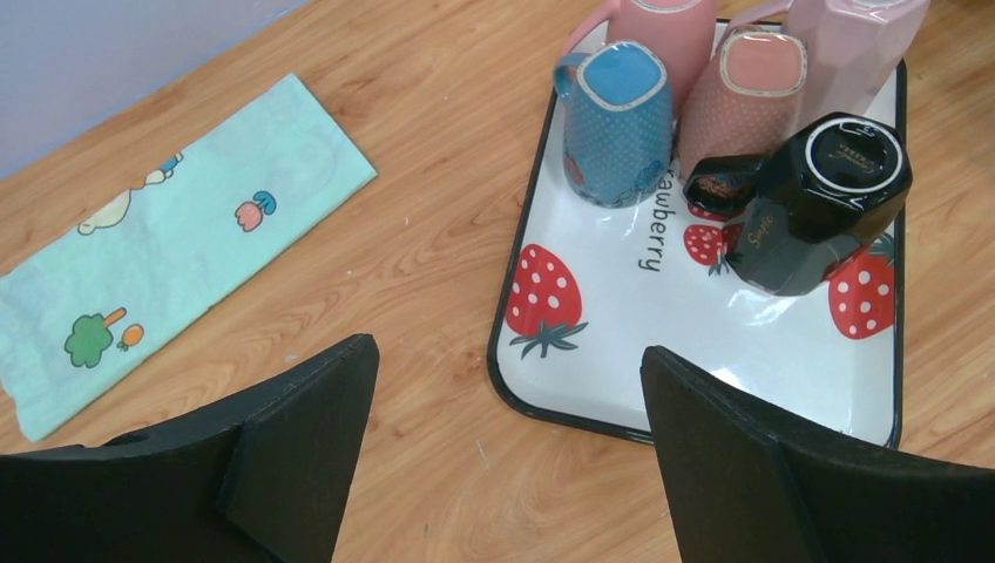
1. Camera's view: is rightward or leftward the way to push the black mug seen at column 834, row 181 so it ends up touching the blue mug seen at column 616, row 100?
(1) rightward
(2) leftward
2
2. If a vertical line swept across the image from left to right, which would it hit last: the black mug seen at column 834, row 181 or the blue mug seen at column 616, row 100?
(1) the blue mug
(2) the black mug
2
